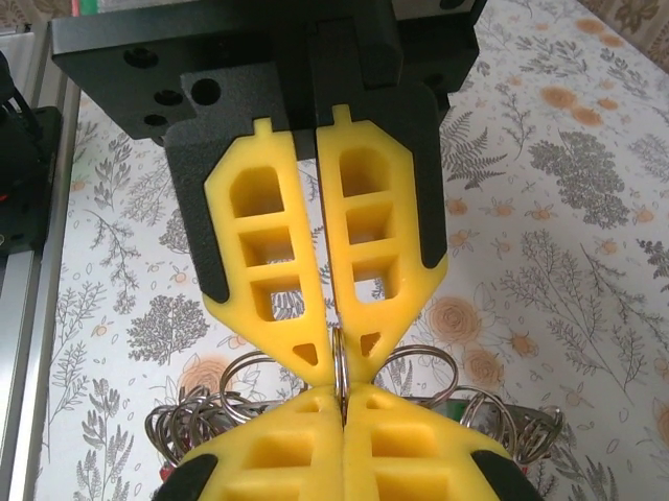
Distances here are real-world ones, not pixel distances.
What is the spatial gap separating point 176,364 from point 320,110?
0.276 metres

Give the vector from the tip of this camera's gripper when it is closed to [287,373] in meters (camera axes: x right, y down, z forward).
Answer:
(-0.038, 0.055, 0.207)

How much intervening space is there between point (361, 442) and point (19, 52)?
699 mm

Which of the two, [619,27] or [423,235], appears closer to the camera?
[423,235]

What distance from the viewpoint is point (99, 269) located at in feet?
1.154

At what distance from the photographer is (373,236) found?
0.100m

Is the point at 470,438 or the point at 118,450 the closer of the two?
the point at 470,438

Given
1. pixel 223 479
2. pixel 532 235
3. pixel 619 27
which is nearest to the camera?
pixel 223 479

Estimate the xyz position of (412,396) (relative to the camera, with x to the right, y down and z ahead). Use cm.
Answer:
(5.3, 10.4, 29.1)

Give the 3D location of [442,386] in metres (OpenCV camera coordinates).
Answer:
(0.076, 0.099, 0.295)

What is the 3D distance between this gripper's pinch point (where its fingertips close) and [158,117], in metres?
0.091

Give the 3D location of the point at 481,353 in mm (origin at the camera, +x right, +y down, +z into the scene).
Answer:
(109, 78, 309)

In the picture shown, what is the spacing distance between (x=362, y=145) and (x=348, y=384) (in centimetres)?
5.2

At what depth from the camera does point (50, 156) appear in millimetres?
418

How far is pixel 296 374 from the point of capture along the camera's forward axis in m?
0.093

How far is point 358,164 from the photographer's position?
9.1 centimetres

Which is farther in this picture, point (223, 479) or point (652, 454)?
point (652, 454)

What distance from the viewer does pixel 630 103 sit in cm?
47.0

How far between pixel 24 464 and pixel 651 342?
45.7 cm

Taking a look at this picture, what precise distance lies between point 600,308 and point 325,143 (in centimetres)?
33.2

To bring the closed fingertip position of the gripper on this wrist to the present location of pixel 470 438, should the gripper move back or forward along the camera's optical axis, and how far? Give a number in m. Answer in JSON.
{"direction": "back", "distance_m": 0.028}

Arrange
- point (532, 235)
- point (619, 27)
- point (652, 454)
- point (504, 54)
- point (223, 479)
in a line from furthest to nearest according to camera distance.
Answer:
point (619, 27) > point (504, 54) > point (532, 235) > point (652, 454) > point (223, 479)

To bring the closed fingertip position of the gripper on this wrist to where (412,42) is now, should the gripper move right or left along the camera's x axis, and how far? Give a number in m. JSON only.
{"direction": "right", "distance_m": 0.019}

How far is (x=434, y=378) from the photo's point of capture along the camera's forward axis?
0.298 metres

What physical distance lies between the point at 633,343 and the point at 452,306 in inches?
5.51

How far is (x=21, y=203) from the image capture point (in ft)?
1.244

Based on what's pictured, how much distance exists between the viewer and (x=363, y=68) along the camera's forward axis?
8.4cm
